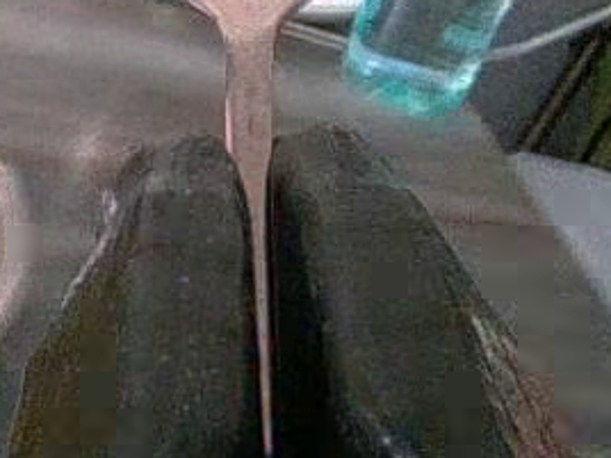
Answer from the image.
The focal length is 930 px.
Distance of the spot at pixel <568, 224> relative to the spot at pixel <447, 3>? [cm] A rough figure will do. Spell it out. Twelve centimetres.
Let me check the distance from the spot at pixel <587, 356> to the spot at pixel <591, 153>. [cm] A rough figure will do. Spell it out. Forty-eight centimetres.
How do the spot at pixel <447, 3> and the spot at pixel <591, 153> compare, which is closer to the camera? The spot at pixel <447, 3>.
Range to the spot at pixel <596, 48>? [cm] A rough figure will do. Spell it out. Eighty-one centimetres.
